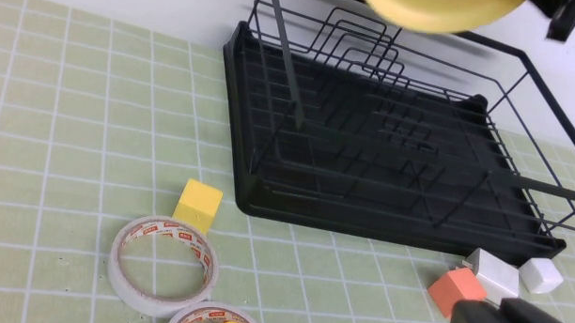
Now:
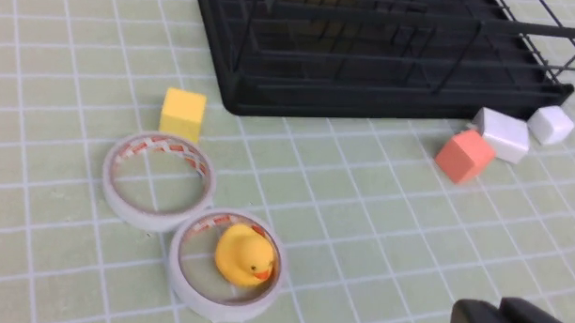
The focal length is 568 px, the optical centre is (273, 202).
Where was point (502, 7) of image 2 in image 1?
[505, 157]
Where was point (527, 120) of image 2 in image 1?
[519, 267]
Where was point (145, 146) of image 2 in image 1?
[156, 229]
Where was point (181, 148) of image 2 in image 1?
[190, 237]
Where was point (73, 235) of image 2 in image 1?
[70, 305]
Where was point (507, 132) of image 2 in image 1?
[499, 276]
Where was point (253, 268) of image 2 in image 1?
out of view
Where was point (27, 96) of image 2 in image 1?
[54, 163]
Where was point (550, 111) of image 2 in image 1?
[541, 262]
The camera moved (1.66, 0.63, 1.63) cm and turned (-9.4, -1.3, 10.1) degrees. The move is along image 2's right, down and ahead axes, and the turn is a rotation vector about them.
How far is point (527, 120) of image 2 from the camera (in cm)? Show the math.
In image 1: (519, 267)
Lens distortion: small
Without the rotation = (519, 267) rotated by (9.4, 1.3, -10.1) degrees = (534, 128)
Disparity in y = 128 − 120 = 8 px, too small to triangulate
Depth by eye ≈ 66.8 cm
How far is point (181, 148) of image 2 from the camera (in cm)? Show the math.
In image 1: (190, 237)
Lens distortion: small
Without the rotation = (190, 237) rotated by (9.4, 1.3, -10.1) degrees = (202, 157)
Disparity in x = 202 − 181 = 21 px
Pixels from centre = 202 − 273 = -71 px
Depth = (focal length × move right − pixels from centre × move ahead) ÷ disparity = (568 × 1.66 − (-71) × 1.63) ÷ 21 = (942.88 − (-115.73)) ÷ 21 = 1058.61 ÷ 21 = 50.4 cm
